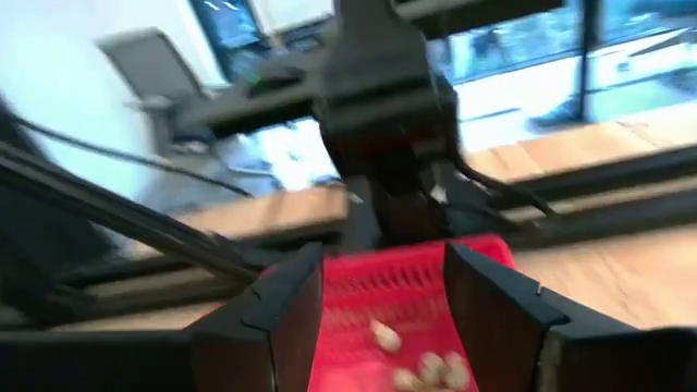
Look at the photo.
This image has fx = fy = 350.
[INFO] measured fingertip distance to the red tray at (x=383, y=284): 13 centimeters
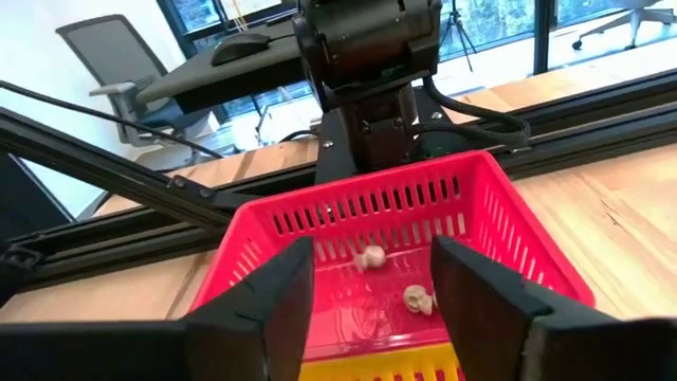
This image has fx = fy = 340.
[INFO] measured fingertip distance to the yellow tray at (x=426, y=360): 4 centimeters
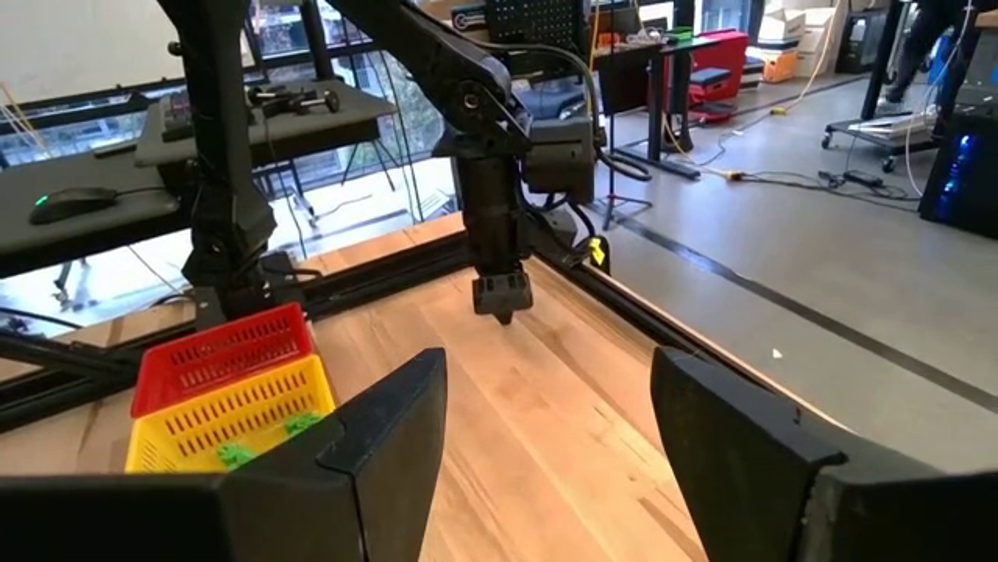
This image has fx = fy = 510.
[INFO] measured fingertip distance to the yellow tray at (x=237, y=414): 44 centimeters
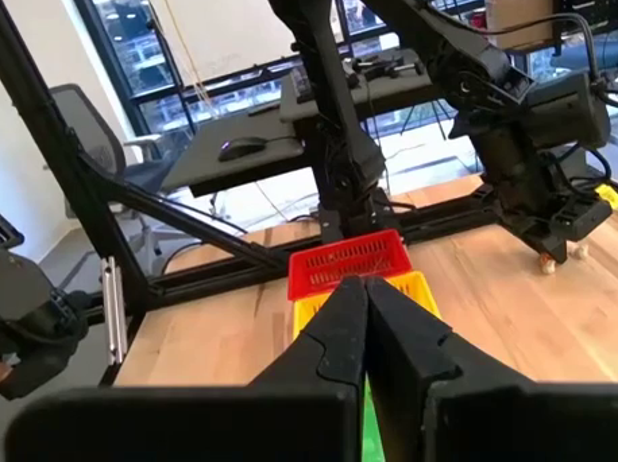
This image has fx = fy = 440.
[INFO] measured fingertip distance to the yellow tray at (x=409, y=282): 41 centimeters
